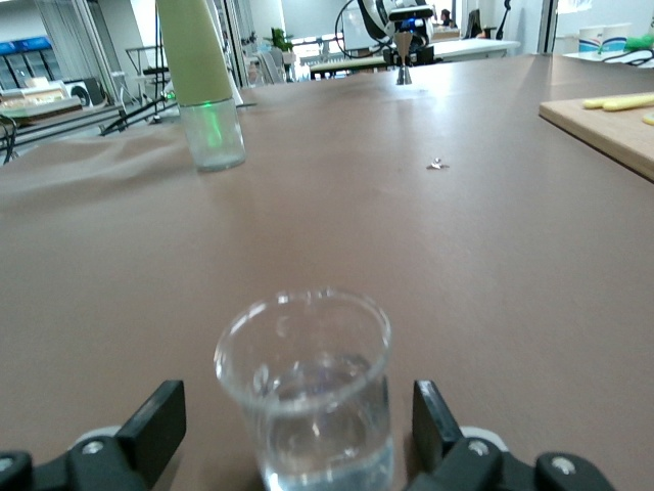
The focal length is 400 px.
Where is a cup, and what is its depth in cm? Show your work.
Position in the image: (300, 360)
Edge pixels: (227, 391), (387, 389)
Size in the image = sqrt((387 - 227)**2 + (391 - 389)**2) = 160 px
Physical size ~ 6.8 cm
Distance = focal length * physical size / size in the image = 400 * 6.8 / 160 = 17.0 cm
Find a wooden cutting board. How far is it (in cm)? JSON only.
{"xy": [618, 133], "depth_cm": 39.3}
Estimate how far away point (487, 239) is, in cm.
27.0
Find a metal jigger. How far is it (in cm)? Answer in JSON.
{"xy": [403, 38], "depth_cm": 83.5}
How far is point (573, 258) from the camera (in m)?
0.237
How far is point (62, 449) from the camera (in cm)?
15.9
